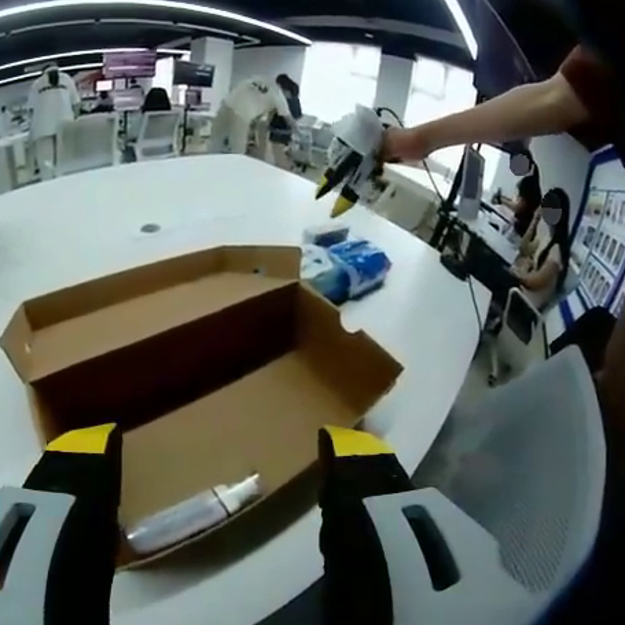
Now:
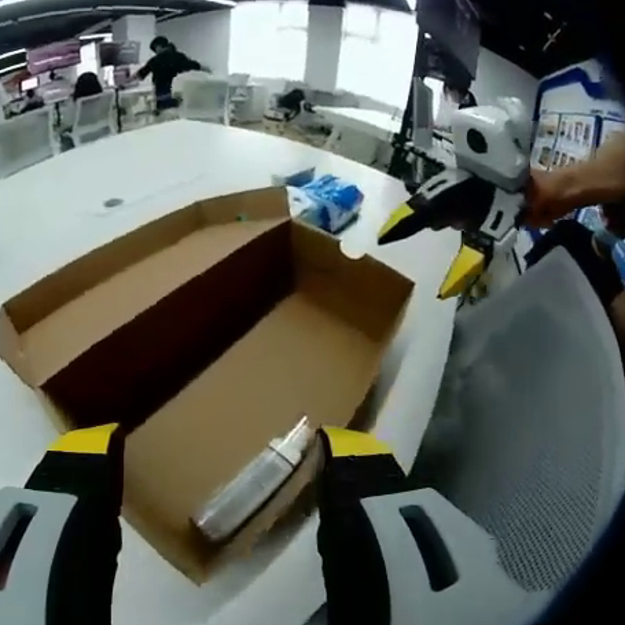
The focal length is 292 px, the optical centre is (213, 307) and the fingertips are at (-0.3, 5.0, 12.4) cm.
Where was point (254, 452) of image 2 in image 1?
[202, 491]
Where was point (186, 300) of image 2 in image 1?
[188, 336]
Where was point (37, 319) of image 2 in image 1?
[52, 322]
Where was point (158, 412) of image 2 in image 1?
[133, 431]
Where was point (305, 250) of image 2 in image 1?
[308, 314]
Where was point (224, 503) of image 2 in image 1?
[156, 525]
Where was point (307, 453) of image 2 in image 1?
[246, 506]
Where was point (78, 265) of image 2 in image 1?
[101, 283]
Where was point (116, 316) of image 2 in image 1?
[120, 337]
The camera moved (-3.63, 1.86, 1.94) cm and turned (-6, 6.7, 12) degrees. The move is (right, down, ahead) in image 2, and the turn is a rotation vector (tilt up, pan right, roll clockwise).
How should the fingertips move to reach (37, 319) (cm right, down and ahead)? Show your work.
Match in image 1: (52, 322)
Lens distortion: too large to triangulate
Depth ≈ 28.2 cm
Right of the camera ≈ -19.5 cm
Down from the camera ≈ 1.3 cm
From the fingertips = (right, down, depth) - fingertips = (-19.5, 1.3, 28.2) - (-0.3, 5.0, 12.4) = (-19.2, -3.7, 15.8) cm
Would the fingertips close on that exact spot? no
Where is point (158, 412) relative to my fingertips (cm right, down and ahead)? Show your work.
Match in image 1: (133, 431)
Lens distortion: too large to triangulate
Depth ≈ 24.1 cm
Right of the camera ≈ -4.8 cm
Down from the camera ≈ 9.2 cm
From the fingertips = (right, down, depth) - fingertips = (-4.8, 9.2, 24.1) - (-0.3, 5.0, 12.4) = (-4.5, 4.2, 11.7) cm
Would the fingertips close on that exact spot? no
